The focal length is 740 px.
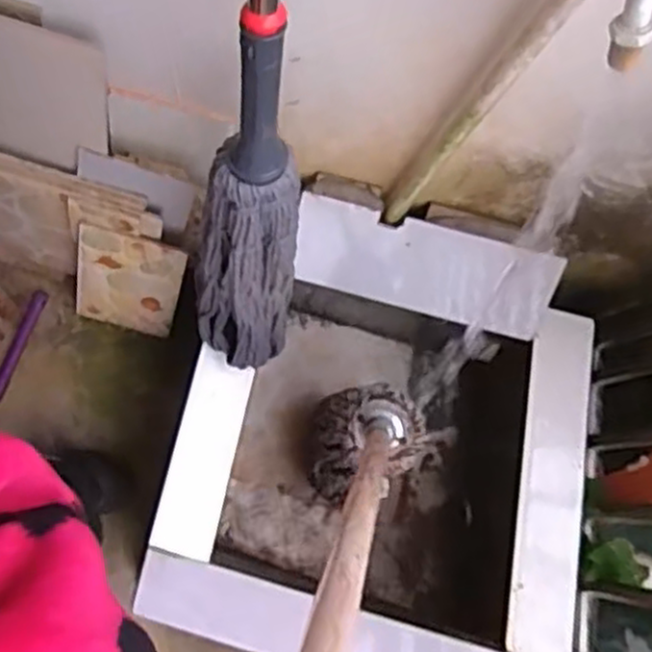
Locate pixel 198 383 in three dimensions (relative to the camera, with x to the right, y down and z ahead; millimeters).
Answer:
(-163, 69, 951)

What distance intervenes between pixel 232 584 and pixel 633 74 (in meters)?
0.683

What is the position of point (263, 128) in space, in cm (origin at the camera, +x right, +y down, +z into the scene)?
(-5.0, -16.2, 59.2)

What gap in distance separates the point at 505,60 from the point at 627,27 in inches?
7.31

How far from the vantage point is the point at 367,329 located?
1.195m

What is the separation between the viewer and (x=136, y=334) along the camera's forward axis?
1.120m

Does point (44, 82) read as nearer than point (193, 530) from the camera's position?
Yes

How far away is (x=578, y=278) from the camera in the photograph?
1068 mm

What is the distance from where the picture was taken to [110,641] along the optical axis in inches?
11.20

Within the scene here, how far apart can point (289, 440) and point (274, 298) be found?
36.5 centimetres

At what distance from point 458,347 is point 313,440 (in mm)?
292

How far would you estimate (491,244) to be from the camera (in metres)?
0.984

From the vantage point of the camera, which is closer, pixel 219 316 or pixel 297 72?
pixel 297 72

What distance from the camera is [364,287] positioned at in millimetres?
1031

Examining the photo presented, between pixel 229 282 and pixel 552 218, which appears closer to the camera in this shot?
pixel 552 218

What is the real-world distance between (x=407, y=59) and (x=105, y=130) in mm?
371

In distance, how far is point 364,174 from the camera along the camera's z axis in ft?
3.033

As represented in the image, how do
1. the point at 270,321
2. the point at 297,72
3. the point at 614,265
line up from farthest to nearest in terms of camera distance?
the point at 614,265 > the point at 270,321 > the point at 297,72

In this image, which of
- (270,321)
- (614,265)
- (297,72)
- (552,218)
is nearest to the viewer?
(552,218)

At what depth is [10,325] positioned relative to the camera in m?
1.054

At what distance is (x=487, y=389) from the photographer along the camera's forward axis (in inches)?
47.25

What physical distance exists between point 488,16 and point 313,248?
0.451 metres

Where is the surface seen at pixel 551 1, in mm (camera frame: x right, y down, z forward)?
(168, -244, 557)
